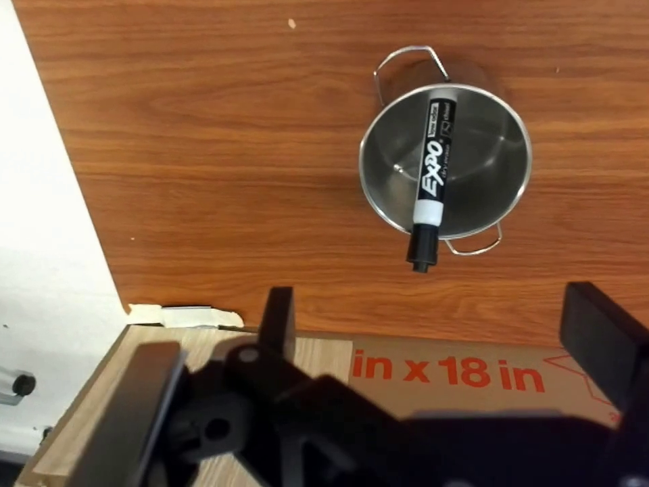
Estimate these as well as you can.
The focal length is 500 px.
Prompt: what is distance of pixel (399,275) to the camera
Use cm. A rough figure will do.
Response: 40 centimetres

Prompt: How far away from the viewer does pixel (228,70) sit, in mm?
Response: 334 millimetres

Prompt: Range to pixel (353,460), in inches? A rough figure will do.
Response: 3 inches

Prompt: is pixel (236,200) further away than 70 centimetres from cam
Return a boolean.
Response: false

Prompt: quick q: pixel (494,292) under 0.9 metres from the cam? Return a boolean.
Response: true

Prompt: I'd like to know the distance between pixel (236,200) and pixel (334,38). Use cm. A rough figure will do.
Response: 14 centimetres

